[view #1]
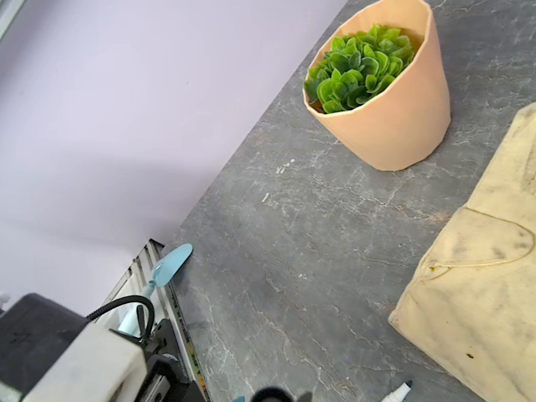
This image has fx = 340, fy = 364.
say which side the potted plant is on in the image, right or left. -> right
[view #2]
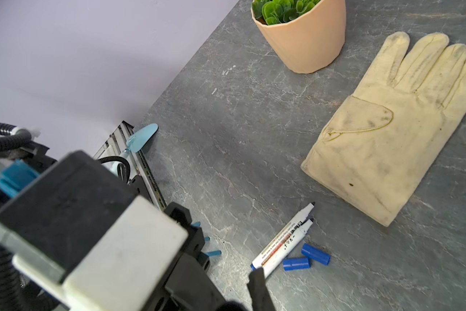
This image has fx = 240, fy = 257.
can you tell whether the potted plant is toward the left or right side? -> right
